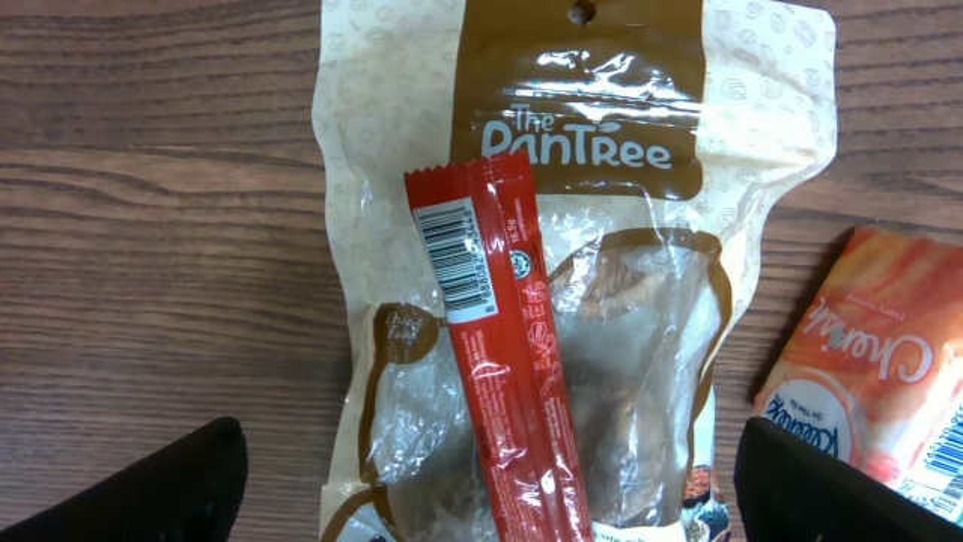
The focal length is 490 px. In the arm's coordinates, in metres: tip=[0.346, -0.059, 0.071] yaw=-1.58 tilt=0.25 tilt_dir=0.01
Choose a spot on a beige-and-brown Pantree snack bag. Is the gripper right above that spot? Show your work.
Beige-and-brown Pantree snack bag: at (604, 166)
Spot straight below the gripper: (480, 360)
Error right in the image ≈ 0.033 m
Error up in the image ≈ 0.054 m
Image right, in the arm's axes = (cos(yaw), sin(yaw)) = (cos(-1.58), sin(-1.58)) = (-0.009, -1.000)
Image up, in the arm's axes = (-sin(yaw), cos(yaw)) = (1.000, -0.009)
Move = error right × image right + error up × image up = 0.033 × (-0.009, -1.000) + 0.054 × (1.000, -0.009) = (0.054, -0.033) m
Goal = tip + move = (0.346, -0.059) + (0.054, -0.033) = (0.400, -0.092) m
Length of the move = √(0.054² + (-0.033)²) = 0.063 m
Lined up (within 0.02 m)? 0.063 ≥ 0.02, so no
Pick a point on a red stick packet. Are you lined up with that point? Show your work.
Red stick packet: at (504, 362)
Spot straight below the gripper: (480, 360)
Error right in the image ≈ 0.006 m
Error up in the image ≈ 0.000 m
Image right, in the arm's axes = (cos(yaw), sin(yaw)) = (cos(-1.58), sin(-1.58)) = (-0.009, -1.000)
Image up, in the arm's axes = (-sin(yaw), cos(yaw)) = (1.000, -0.009)
Move = error right × image right + error up × image up = 0.006 × (-0.009, -1.000) + 0.000 × (1.000, -0.009) = (0.000, -0.006) m
Goal = tip + move = (0.346, -0.059) + (0.000, -0.006) = (0.346, -0.065) m
Length of the move = √(0.000² + (-0.006)²) = 0.006 m
Lined up (within 0.02 m)? 0.006 < 0.02, so yes
